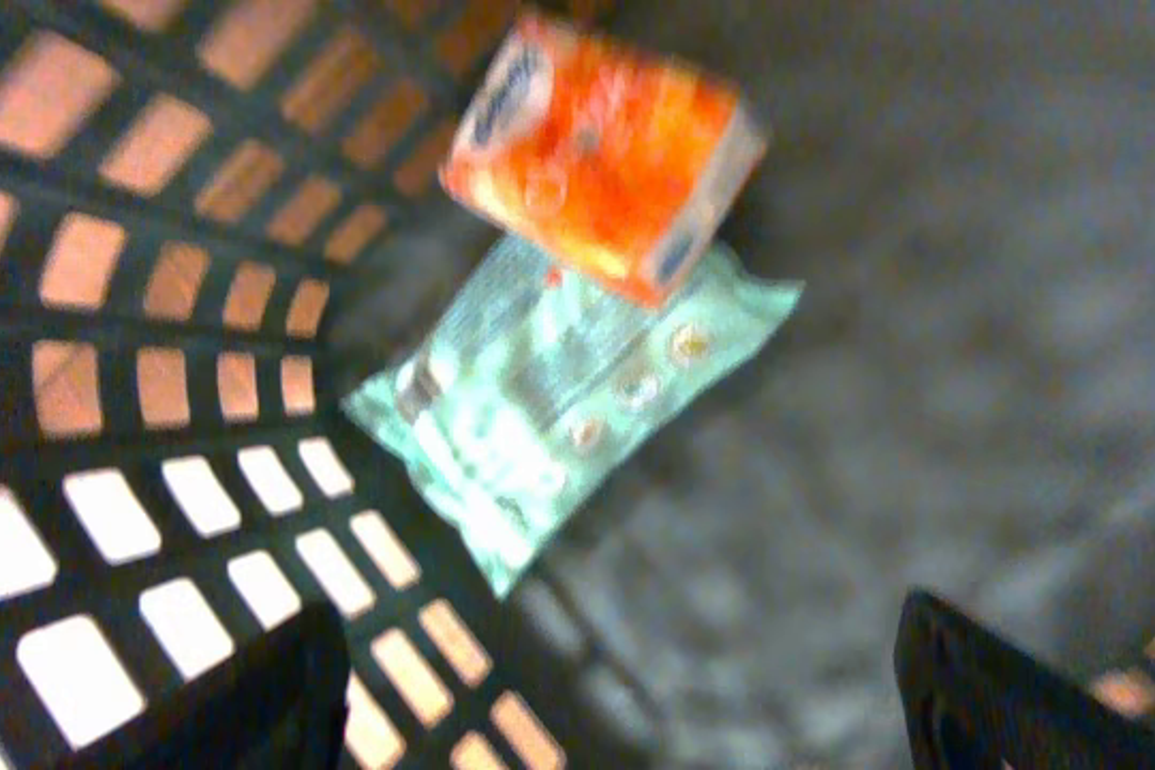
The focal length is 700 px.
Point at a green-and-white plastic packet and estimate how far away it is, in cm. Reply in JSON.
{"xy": [550, 375], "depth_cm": 21.8}
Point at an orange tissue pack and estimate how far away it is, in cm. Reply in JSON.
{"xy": [608, 150], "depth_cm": 17.7}
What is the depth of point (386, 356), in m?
0.252
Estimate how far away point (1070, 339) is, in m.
0.203
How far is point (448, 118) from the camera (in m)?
0.215
